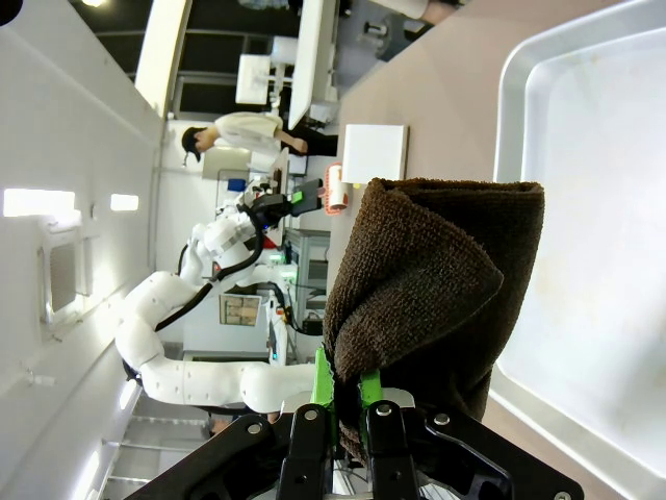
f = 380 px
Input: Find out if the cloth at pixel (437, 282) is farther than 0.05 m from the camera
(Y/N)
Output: Y.
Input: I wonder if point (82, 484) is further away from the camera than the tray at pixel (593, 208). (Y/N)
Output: Y.
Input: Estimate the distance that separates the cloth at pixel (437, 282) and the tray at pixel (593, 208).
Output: I get 0.25 m.
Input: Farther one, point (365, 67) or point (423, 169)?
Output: The more distant is point (365, 67).
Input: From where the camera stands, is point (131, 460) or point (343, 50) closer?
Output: point (131, 460)
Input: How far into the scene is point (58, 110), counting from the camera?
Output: About 2.14 m.
